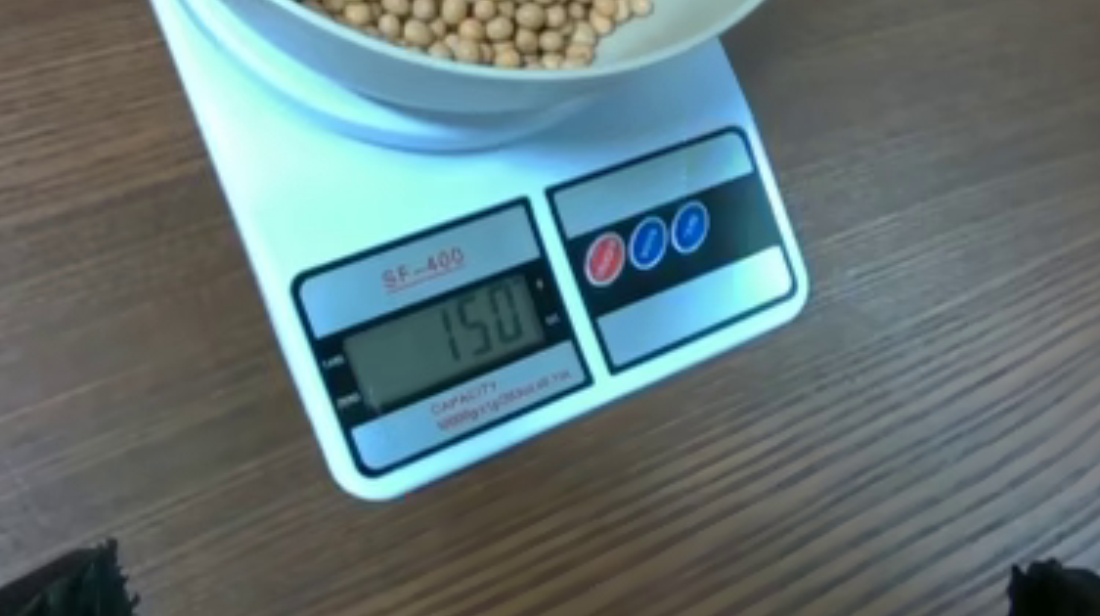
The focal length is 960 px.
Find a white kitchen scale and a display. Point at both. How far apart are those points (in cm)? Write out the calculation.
White kitchen scale: at (517, 259), depth ≈ 26.3 cm
Display: at (459, 332), depth ≈ 25.5 cm
Difference in the image plane ≈ 2.5 cm
Depth difference = 26.3 - 25.5 = 0.8 cm
Straight-line distance = √(difference in the image plane² + depth difference²) = √(2.5² + 0.8²) = 2.6 cm
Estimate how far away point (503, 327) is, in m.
0.260
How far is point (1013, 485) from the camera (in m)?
0.324
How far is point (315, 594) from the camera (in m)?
0.248
